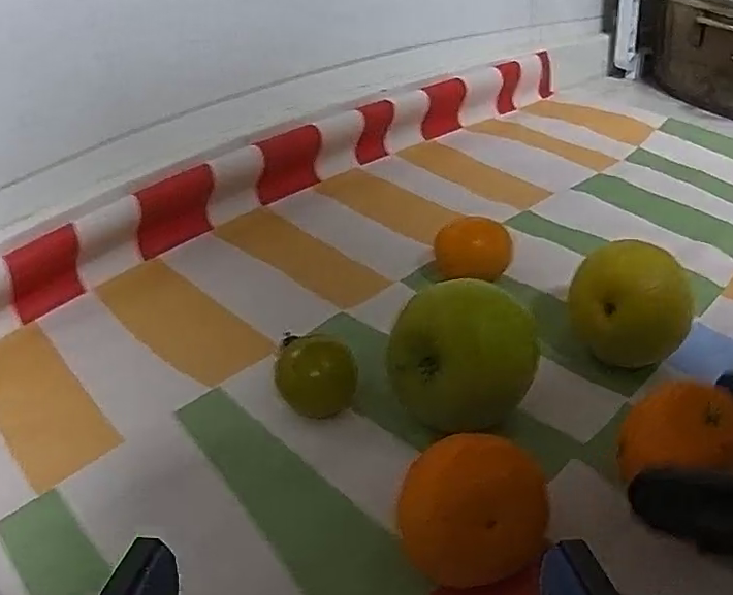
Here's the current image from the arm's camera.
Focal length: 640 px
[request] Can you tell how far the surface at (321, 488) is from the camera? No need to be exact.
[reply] 19 cm.
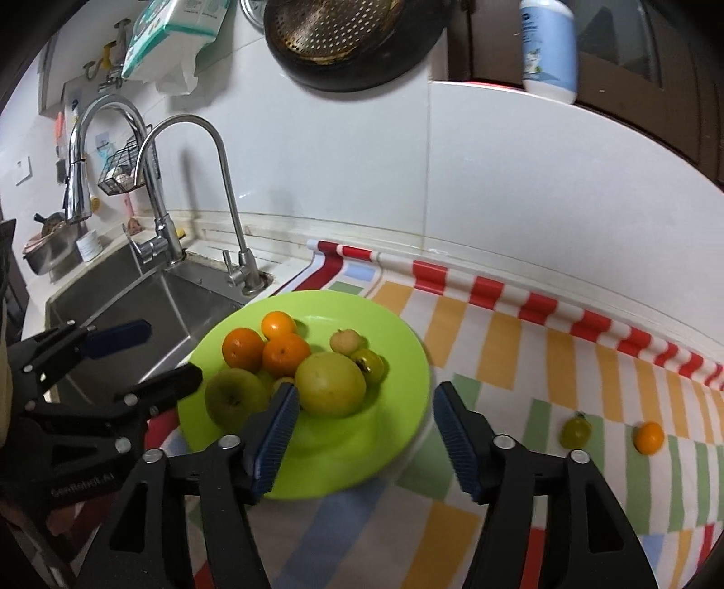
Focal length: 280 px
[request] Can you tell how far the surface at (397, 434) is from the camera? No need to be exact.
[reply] 18 cm.
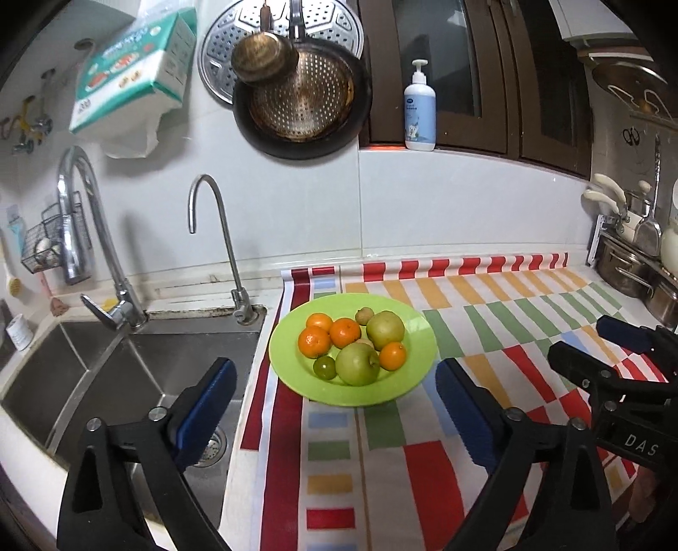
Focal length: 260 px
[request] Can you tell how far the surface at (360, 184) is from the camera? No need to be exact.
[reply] 44 cm.
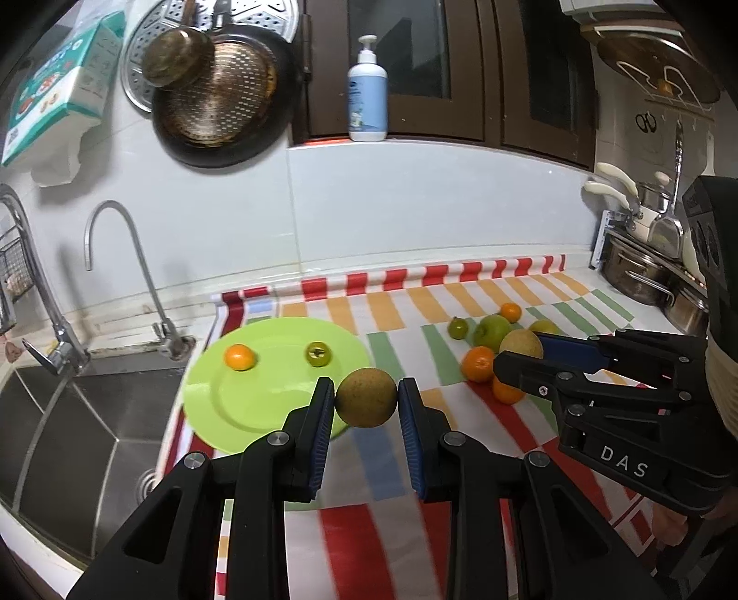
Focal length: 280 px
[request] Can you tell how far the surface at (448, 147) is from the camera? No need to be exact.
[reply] 39 cm.
